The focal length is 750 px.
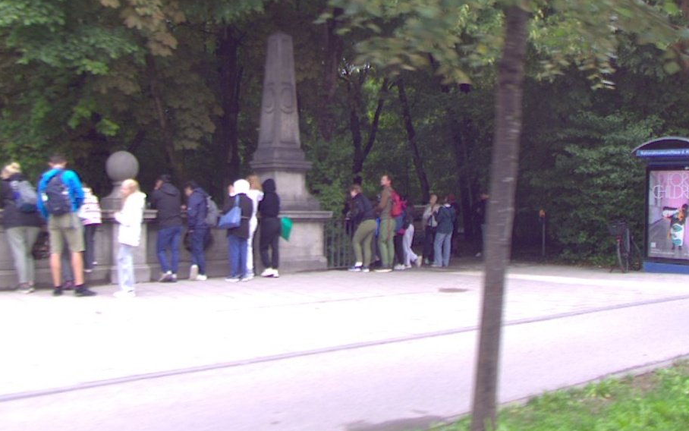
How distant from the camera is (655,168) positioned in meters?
17.0

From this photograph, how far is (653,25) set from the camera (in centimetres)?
317

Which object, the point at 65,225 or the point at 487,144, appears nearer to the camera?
the point at 65,225

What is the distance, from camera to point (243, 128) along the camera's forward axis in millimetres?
19800

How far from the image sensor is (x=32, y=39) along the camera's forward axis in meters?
10.6

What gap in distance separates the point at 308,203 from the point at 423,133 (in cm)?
1114

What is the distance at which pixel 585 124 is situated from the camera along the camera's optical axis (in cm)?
1773

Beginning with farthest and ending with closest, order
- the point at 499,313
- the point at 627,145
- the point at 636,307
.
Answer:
1. the point at 627,145
2. the point at 636,307
3. the point at 499,313

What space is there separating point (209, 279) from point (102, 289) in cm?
175

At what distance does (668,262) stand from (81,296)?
454 inches

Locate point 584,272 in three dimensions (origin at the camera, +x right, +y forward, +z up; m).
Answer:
(4.67, 14.76, -1.06)

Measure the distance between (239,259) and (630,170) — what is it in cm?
926

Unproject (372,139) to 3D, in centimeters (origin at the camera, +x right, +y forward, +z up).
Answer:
(176, 4730, 462)

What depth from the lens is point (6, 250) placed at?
10.2 meters

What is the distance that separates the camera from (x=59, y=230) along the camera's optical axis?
9776 millimetres

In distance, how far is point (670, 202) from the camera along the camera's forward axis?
15.4 metres

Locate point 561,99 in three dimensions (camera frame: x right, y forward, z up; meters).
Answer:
(5.09, 17.83, 2.64)

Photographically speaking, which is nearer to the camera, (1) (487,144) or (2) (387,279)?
(2) (387,279)

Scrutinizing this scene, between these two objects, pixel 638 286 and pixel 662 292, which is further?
pixel 638 286

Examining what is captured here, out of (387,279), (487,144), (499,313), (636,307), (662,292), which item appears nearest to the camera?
(499,313)

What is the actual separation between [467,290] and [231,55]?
856 centimetres

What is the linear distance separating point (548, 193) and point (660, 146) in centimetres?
398

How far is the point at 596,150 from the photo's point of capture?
16635 mm
